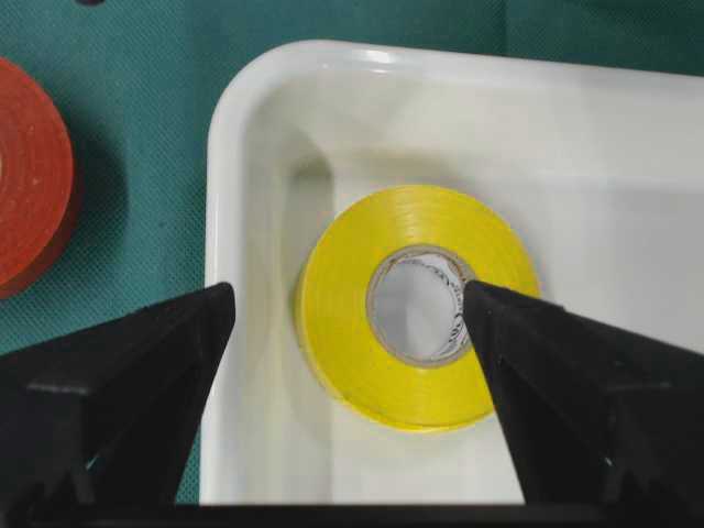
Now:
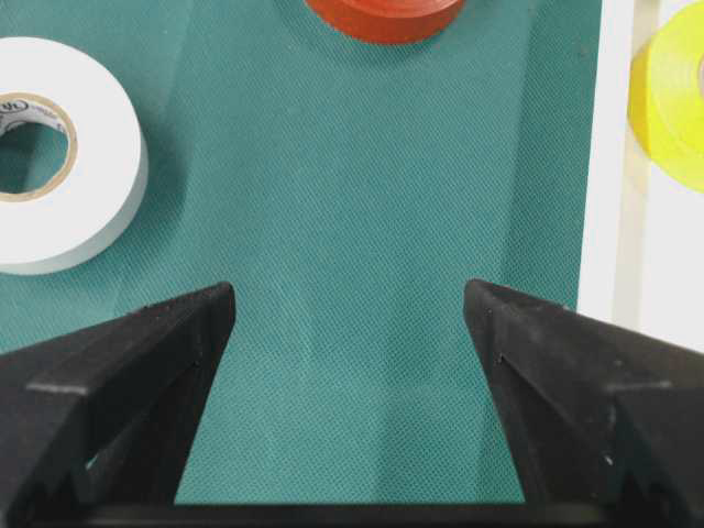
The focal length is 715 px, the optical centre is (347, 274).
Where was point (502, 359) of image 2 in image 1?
on the gripper
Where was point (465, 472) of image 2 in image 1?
out of view
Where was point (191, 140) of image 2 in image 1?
out of view
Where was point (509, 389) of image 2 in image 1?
on the gripper
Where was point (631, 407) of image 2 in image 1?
on the gripper
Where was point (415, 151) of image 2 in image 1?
hidden
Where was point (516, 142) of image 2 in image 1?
hidden
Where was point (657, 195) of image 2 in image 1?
[348, 441]
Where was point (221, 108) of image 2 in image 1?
out of view
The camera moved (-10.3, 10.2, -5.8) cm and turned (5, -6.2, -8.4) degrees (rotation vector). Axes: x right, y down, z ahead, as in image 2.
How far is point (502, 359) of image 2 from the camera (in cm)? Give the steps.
Same point in image 1: it moves with the camera, so can't triangulate
Depth ≈ 13.3 cm
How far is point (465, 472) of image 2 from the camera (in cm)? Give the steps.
Same point in image 1: out of view, so can't triangulate
Depth ≈ 24.4 cm
